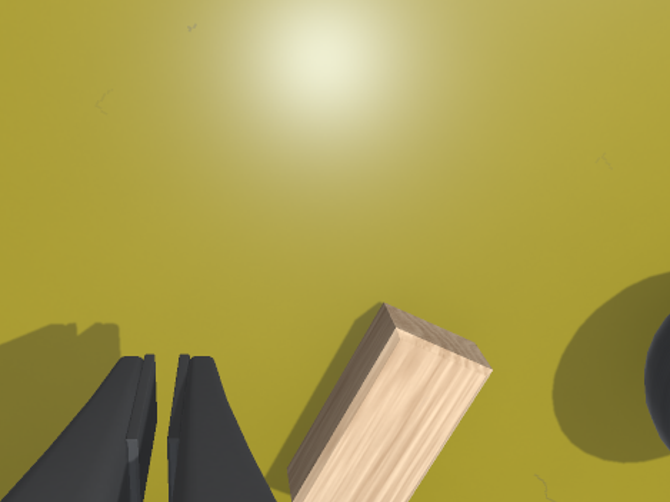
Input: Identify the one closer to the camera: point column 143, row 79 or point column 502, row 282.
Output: The closer one is point column 143, row 79.
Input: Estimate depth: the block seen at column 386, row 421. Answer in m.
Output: 0.154 meters or so.
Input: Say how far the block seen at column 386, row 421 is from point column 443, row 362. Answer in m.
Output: Looks like 0.016 meters.
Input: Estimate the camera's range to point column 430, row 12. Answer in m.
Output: Roughly 0.142 meters.
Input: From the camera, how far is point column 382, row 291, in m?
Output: About 0.160 meters.
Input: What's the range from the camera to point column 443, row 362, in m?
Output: Point column 443, row 362 sits about 0.151 meters away.
